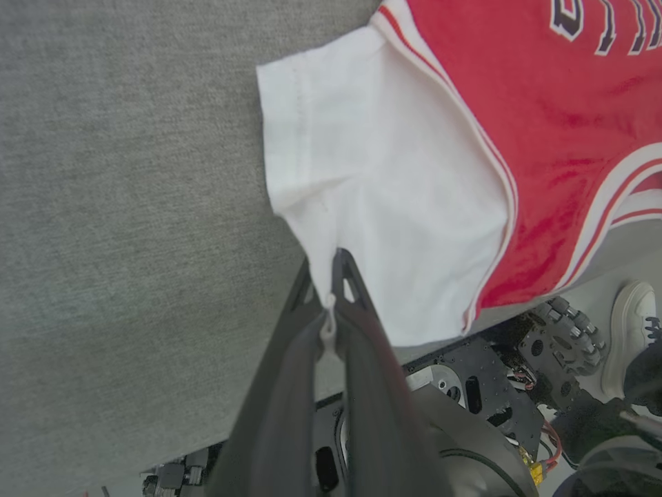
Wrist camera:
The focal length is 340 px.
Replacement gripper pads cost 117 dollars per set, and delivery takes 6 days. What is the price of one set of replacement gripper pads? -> 117 dollars
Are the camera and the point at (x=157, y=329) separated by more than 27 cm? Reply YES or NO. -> NO
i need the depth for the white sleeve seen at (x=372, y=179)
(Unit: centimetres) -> 13.8
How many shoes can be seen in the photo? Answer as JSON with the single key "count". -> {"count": 1}
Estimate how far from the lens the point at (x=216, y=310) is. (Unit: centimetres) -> 13.3
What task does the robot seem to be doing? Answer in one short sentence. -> It seems to be handling clothing, perhaps to fold or straighten it.
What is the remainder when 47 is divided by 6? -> 5
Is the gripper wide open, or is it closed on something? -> Closed on some white fabric
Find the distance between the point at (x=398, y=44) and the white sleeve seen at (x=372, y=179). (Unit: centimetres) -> 5.3
